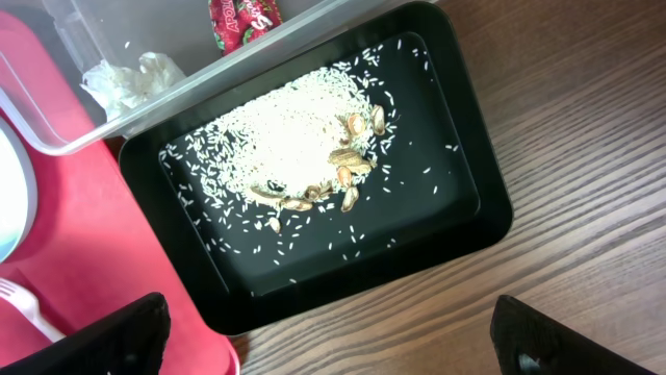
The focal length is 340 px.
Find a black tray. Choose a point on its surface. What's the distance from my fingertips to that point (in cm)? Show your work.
Where the fingertips would meet: at (329, 310), depth ≈ 9.5 cm
Black tray: at (450, 223), depth ≈ 29.5 cm
Forward = object depth - fingertip depth = 29.5 - 9.5 = 20.0 cm
Right of the fingertips ≈ 10.6 cm
Down from the fingertips ≈ -0.3 cm
Distance = √(forward² + right² + down²) = √(20.0² + 10.6² + (-0.3)²) = 22.6 cm
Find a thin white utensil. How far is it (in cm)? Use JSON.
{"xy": [19, 293], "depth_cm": 33.9}
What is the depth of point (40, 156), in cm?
30.8
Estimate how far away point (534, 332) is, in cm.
7.6
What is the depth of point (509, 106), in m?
0.272
